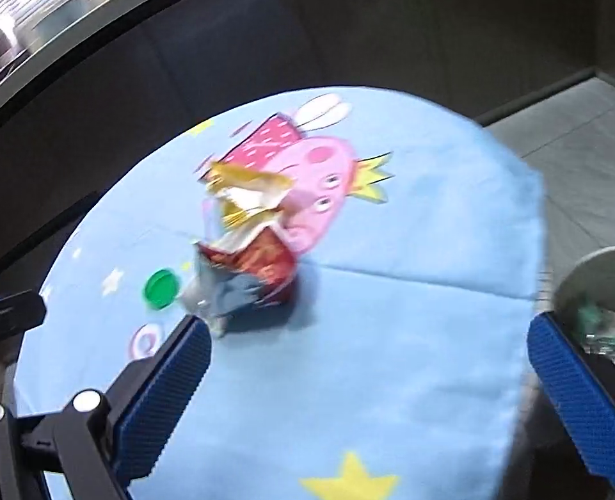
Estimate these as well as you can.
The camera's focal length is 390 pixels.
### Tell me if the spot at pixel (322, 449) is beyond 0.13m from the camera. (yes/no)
yes

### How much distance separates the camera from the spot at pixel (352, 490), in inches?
7.3in

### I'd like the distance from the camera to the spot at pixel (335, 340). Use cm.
25.1cm

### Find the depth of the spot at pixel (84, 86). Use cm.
76.8cm

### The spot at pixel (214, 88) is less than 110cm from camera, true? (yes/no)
yes

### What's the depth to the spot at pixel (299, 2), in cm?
77.1cm

